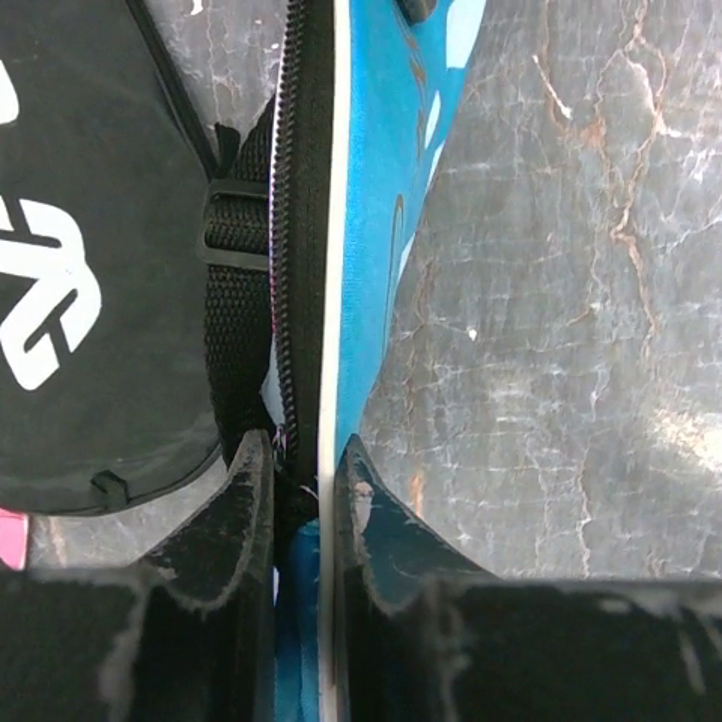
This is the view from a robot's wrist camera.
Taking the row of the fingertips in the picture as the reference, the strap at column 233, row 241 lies above it.
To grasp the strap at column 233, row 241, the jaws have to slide left.
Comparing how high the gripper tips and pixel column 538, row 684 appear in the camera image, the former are higher.
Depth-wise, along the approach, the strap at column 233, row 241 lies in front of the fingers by 3.3 cm.
